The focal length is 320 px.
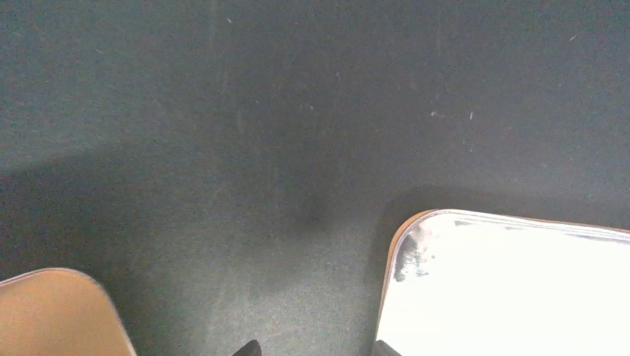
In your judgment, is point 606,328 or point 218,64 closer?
point 218,64

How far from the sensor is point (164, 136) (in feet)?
0.39

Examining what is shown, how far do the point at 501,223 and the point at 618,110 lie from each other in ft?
0.24

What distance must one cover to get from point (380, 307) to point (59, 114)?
0.14 meters

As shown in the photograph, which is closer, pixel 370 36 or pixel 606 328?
pixel 370 36

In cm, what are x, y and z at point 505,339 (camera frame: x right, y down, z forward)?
(8.6, 7.2, 14.2)

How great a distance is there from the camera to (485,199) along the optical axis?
135 millimetres

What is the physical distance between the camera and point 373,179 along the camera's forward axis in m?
0.13

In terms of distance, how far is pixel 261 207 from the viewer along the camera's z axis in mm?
125

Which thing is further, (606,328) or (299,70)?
(606,328)

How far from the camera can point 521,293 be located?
0.14m

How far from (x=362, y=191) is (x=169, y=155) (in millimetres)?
75

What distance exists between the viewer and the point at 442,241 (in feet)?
0.43

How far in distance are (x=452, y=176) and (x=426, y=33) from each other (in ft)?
0.19

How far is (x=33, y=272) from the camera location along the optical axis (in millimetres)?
118

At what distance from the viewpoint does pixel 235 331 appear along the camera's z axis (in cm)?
12.9

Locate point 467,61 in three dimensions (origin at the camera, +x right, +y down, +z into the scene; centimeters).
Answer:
(6.3, -4.7, 12.8)

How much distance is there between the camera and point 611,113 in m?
0.14

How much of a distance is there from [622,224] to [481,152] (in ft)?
0.26

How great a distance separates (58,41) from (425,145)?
5.52 inches

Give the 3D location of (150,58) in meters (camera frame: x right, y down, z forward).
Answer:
(-0.058, -0.043, 0.115)
